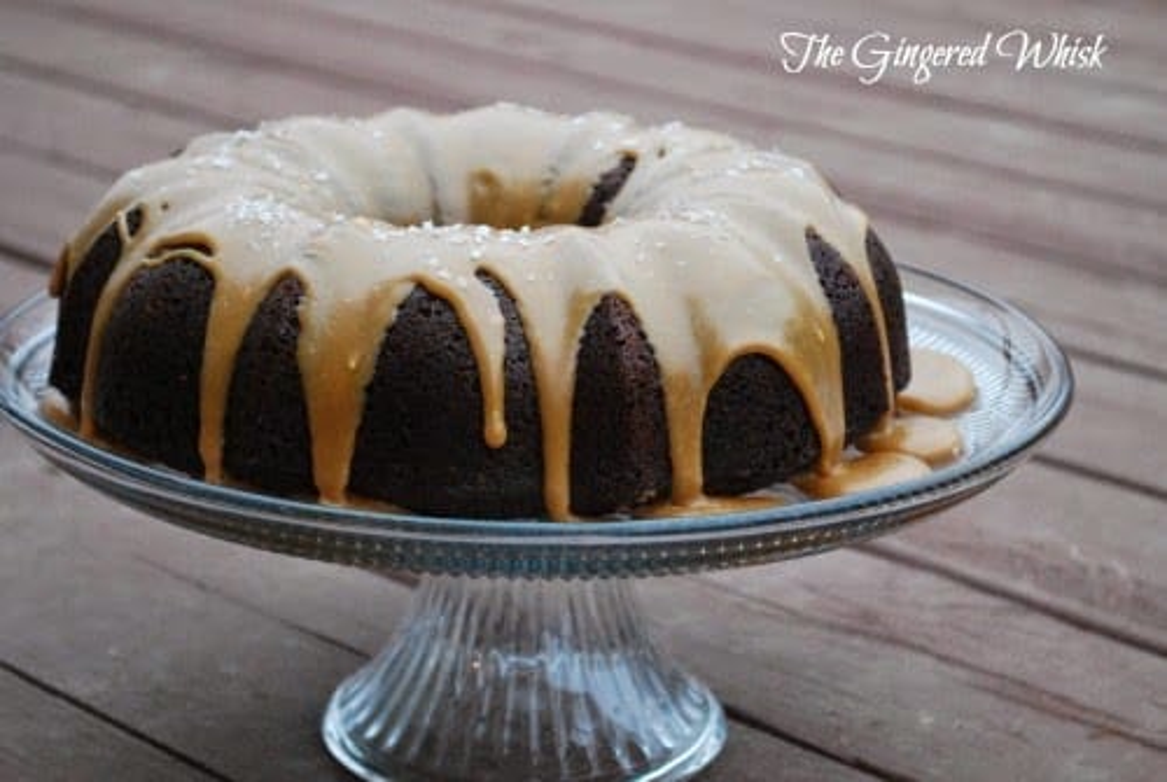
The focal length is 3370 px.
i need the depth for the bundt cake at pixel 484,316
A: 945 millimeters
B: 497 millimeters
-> A
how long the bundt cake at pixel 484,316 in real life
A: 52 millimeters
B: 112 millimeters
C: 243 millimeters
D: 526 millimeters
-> C
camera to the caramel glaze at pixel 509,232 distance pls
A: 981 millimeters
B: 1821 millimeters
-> A
